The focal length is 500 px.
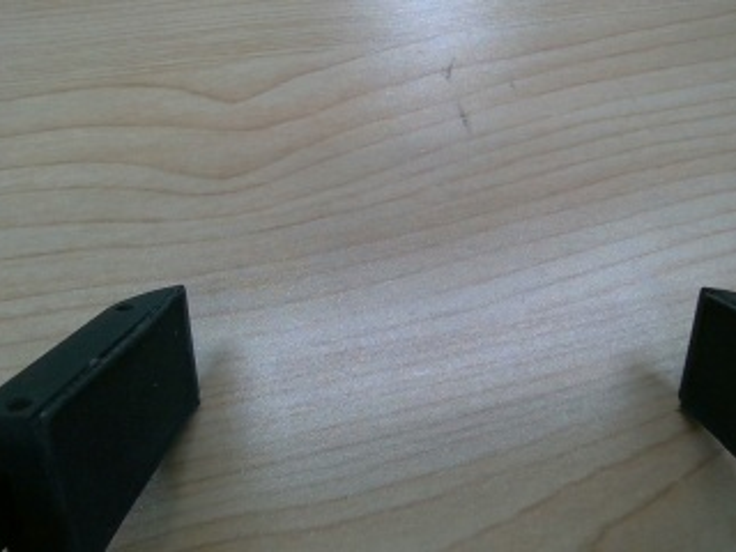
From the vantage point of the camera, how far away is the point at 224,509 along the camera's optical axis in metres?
0.089

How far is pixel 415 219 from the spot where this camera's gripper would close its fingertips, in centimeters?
2.1

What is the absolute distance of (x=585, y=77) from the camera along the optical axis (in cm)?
13.1

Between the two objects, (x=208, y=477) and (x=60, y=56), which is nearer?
(x=208, y=477)

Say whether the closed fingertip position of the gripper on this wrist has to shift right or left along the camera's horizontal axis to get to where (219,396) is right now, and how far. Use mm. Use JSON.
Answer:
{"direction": "left", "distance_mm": 44}

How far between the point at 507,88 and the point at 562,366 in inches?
2.98

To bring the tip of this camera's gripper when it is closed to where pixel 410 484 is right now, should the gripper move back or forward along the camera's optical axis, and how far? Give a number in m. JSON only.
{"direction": "back", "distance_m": 0.024}

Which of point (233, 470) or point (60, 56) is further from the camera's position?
point (60, 56)

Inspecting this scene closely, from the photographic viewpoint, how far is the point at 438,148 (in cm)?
12.3

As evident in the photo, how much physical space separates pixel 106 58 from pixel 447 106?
0.314 ft

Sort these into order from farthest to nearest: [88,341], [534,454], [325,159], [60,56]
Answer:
[60,56], [325,159], [534,454], [88,341]

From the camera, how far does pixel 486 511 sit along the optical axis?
0.086 metres

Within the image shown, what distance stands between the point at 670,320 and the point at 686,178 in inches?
1.53

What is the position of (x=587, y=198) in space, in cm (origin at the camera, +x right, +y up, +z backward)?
(5.1, 1.8, -11.4)

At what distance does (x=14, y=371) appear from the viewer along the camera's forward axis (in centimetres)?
10.2

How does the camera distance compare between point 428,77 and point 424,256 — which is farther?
point 428,77

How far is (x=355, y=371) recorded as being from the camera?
98mm

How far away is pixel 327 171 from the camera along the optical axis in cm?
12.1

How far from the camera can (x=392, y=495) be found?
0.289 ft

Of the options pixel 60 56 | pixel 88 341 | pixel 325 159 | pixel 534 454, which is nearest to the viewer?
pixel 88 341

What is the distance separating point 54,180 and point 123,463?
0.278 feet

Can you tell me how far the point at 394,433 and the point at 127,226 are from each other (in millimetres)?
76

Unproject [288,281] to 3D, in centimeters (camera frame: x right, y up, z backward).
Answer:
(-1.7, -0.1, -10.8)

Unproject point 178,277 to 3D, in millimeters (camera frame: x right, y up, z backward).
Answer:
(-41, 0, -110)

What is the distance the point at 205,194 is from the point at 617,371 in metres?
0.098

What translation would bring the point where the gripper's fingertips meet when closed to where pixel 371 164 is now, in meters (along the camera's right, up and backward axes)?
(-0.014, 0.034, -0.008)

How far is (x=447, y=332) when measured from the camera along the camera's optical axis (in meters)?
0.101
